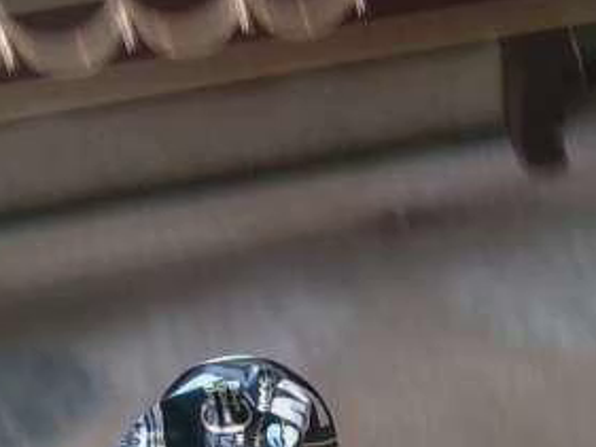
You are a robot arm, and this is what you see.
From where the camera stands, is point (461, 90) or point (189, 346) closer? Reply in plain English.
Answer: The closer one is point (189, 346).
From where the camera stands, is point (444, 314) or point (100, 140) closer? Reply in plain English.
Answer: The closer one is point (444, 314).
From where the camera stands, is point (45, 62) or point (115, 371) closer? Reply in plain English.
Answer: The closer one is point (45, 62).
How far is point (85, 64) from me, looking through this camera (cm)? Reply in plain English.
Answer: Approximately 77 cm.
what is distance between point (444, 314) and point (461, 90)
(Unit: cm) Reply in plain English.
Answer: Roughly 120 cm in a straight line.
